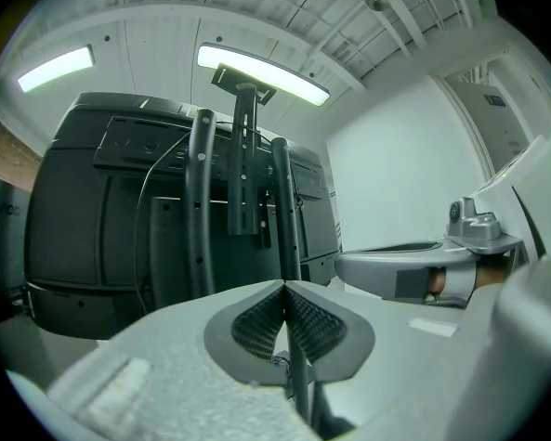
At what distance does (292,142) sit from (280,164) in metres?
0.39

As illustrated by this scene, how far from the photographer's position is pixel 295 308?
0.09 m

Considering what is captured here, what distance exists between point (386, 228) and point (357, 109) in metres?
1.30

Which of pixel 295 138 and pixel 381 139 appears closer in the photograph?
pixel 381 139

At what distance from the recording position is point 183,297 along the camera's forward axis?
0.24 metres

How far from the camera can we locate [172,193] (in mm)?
265

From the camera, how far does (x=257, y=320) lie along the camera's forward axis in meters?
0.08

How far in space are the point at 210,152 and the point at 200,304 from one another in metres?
0.26

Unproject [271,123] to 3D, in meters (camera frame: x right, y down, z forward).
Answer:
(-0.063, -1.419, 1.775)

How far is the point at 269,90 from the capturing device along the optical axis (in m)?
0.45

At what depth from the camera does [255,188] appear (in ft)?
1.12

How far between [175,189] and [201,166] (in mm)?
96

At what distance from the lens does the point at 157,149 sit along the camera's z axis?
0.21m

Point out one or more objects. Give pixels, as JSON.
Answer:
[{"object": "thin dark cable", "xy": [136, 230]}]

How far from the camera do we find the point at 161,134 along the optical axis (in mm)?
218

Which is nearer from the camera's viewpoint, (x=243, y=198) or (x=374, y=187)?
(x=243, y=198)

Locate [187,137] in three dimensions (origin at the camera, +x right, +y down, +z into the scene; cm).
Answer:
(-19.5, -17.8, 25.0)

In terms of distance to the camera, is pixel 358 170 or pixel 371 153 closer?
pixel 371 153
